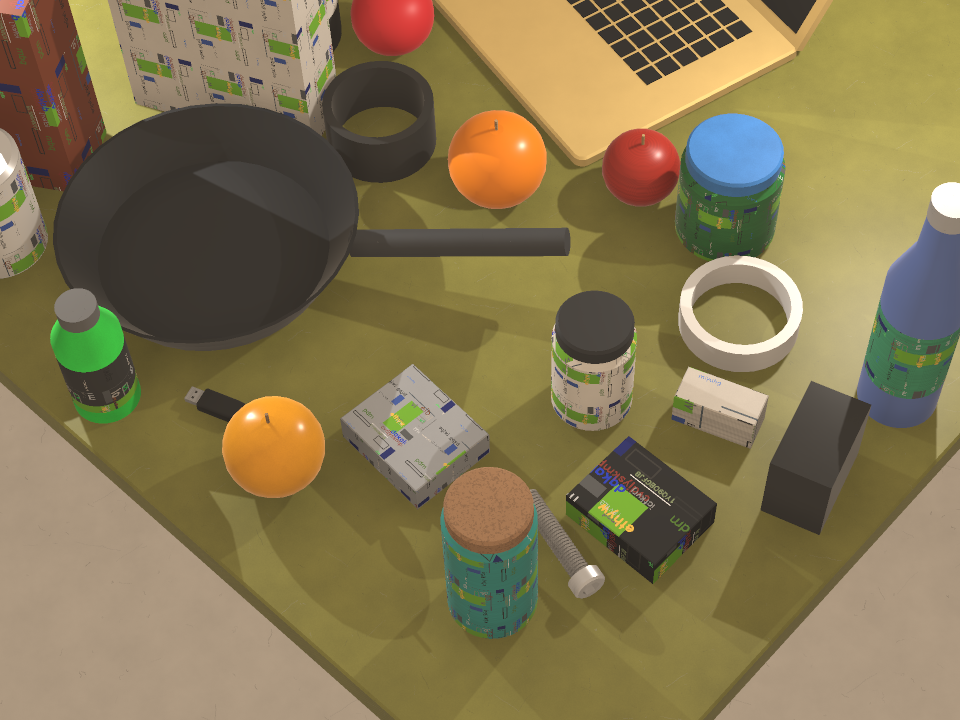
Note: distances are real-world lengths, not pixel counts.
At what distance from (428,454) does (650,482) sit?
0.162 m

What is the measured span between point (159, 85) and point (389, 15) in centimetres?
20.1

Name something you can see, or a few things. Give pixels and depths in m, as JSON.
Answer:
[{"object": "bottle", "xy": [94, 358], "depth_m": 1.319}, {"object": "block", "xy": [815, 457], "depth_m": 1.276}]

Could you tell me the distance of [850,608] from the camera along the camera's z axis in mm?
2035

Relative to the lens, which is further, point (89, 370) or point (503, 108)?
point (503, 108)

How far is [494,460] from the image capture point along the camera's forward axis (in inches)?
53.49

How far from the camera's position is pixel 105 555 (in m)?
2.096

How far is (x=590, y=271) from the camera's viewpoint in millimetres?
1454

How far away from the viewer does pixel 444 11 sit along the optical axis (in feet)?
5.270

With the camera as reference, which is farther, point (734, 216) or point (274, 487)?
point (734, 216)

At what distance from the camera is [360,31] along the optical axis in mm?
1556

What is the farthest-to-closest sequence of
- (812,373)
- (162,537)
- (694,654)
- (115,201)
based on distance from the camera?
(162,537) > (115,201) > (812,373) > (694,654)

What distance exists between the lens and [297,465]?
1.301 meters

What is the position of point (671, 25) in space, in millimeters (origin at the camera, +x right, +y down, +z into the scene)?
(165, -289, 1585)

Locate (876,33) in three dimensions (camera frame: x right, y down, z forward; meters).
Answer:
(0.344, -0.283, 1.591)

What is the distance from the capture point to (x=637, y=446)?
4.356ft

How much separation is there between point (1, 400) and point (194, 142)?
817 millimetres

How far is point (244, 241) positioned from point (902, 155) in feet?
1.786
